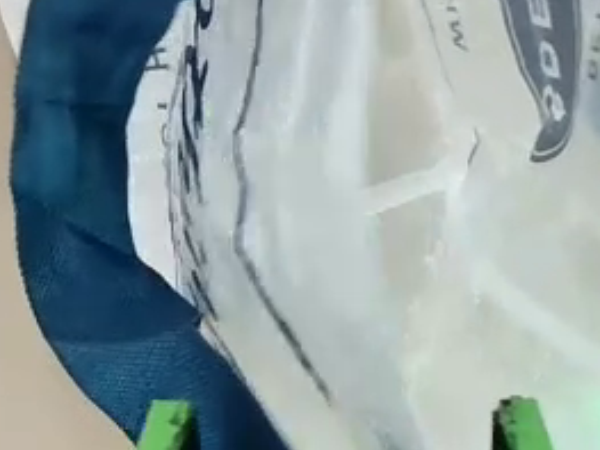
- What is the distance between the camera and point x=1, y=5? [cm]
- Around 34.7 centimetres
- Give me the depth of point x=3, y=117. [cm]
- Around 36.3 centimetres
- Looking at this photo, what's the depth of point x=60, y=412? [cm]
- Around 41.7 centimetres
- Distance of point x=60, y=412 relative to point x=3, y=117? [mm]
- Around 157 millimetres
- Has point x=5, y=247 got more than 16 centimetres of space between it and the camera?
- Yep
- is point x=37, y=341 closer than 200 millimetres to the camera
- Nope
